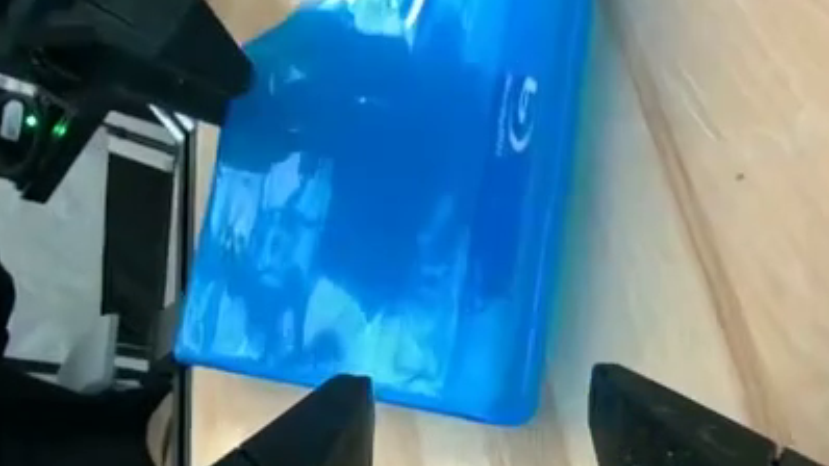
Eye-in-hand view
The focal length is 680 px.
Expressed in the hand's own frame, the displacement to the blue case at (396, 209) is 1.7 cm to the left, 0.8 cm up and 8.4 cm forward.
